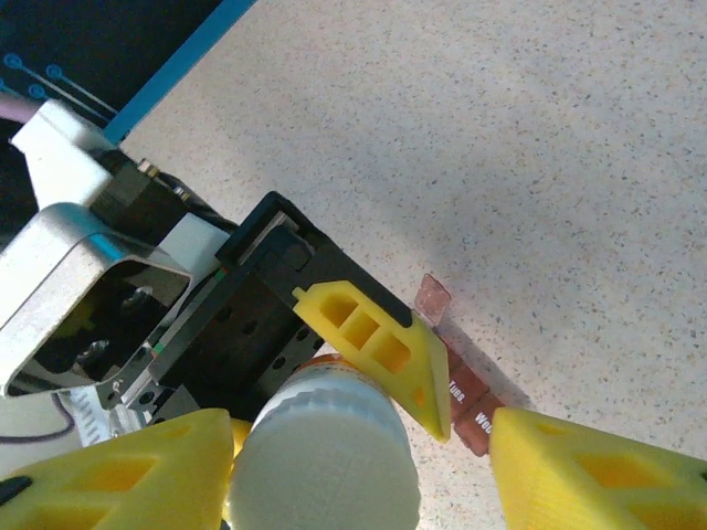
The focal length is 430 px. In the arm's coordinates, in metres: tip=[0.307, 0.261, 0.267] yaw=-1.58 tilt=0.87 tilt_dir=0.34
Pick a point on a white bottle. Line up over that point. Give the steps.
White bottle: at (325, 460)
Spot straight below the gripper: (361, 429)
Error right in the image: about -0.005 m
Error up in the image: about -0.006 m
Image right, in the arm's axes = (cos(yaw), sin(yaw)) = (cos(-1.58), sin(-1.58)) = (-0.009, -1.000)
Image up, in the arm's axes = (-sin(yaw), cos(yaw)) = (1.000, -0.009)
Move = error right * image right + error up * image up = -0.005 * (-0.009, -1.000) + (-0.006) * (1.000, -0.009) = (-0.006, 0.005) m
Target = tip + move = (0.307, 0.261) + (-0.006, 0.005) = (0.301, 0.266) m
Length of the move = sqrt((-0.006)^2 + 0.005^2) = 0.008 m
Already lined up (within 0.02 m)? 0.008 < 0.02, so yes
